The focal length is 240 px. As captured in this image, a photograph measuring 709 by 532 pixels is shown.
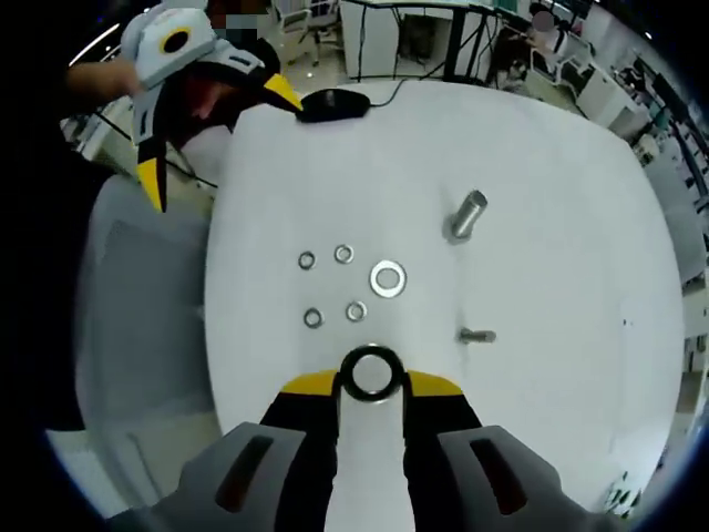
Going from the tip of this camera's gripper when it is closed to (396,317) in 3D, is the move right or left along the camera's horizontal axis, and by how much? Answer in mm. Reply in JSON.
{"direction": "right", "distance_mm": 27}

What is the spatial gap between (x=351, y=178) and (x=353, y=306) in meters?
0.143

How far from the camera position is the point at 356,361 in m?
0.129

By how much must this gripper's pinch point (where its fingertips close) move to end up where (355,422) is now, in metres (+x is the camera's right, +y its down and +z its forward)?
(-0.011, 0.080, 0.061)

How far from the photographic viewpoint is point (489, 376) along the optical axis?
0.189 metres

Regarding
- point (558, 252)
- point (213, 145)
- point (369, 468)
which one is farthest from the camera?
point (213, 145)

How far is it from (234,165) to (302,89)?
1.671 m

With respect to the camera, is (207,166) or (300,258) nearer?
(300,258)

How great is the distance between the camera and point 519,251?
0.221 metres

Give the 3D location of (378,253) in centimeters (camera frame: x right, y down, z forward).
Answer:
(1.5, -1.7, 22.9)

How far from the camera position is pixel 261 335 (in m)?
0.214

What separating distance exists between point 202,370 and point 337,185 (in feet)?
0.895

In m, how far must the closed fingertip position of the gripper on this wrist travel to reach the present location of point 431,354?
0.096

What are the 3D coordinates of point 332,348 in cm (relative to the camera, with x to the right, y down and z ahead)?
(-2.7, 7.1, 20.7)

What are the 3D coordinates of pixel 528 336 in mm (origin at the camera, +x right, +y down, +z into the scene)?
(175, 69, 196)

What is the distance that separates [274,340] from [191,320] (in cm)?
12.0

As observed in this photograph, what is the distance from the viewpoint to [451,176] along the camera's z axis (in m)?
0.250

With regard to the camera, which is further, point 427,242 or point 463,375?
point 427,242

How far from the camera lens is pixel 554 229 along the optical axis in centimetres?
22.6

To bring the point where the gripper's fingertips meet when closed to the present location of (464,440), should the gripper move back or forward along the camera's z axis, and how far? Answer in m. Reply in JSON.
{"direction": "back", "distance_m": 0.077}

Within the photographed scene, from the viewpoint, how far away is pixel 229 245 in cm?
24.2

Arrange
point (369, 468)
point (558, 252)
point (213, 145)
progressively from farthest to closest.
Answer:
point (213, 145), point (558, 252), point (369, 468)

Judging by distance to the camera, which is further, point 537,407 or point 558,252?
point 558,252

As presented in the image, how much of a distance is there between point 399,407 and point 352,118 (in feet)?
1.177

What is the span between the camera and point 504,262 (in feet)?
0.718

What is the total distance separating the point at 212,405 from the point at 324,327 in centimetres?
17.9

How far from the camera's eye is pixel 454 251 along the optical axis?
0.225 m
